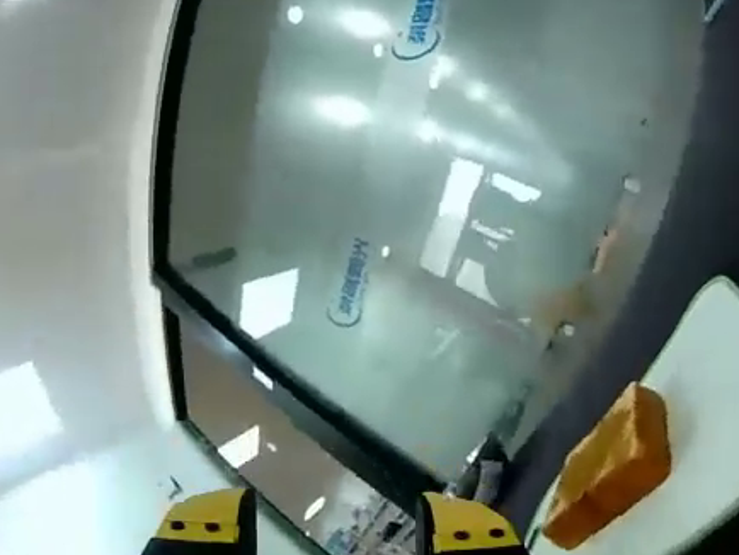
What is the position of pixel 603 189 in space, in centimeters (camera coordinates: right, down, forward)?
(40.8, -16.4, 52.0)

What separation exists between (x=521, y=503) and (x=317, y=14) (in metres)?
1.08

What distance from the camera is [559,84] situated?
0.51 metres

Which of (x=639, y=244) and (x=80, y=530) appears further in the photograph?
(x=80, y=530)

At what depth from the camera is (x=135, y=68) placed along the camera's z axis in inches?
40.18

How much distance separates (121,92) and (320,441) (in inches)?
58.93

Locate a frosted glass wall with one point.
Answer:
[457,159]

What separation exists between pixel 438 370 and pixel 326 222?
1.455 ft

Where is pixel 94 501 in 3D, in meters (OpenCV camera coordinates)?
(-1.470, 1.161, 1.221)

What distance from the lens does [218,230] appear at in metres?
1.15

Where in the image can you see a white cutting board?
(736, 382)

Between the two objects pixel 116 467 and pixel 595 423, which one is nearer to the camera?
pixel 595 423

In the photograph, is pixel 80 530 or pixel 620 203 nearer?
pixel 620 203

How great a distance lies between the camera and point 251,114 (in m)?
0.93

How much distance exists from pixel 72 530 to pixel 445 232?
86.05 inches

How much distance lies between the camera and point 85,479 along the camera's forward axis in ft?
4.28

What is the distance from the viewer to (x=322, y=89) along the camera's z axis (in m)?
0.78

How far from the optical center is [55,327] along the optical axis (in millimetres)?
1151

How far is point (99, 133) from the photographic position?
103.6 centimetres
